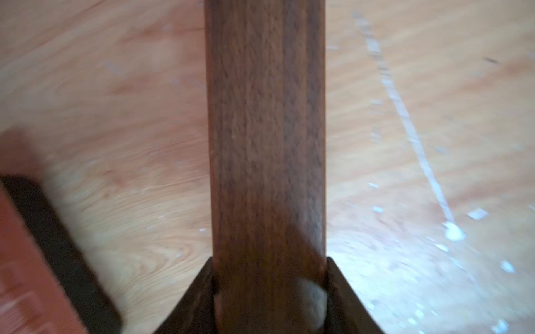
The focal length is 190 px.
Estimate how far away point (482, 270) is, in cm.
14.3
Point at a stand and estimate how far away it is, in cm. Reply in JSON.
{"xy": [266, 144], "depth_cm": 7.6}
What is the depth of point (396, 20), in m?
0.143
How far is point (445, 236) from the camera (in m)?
0.145
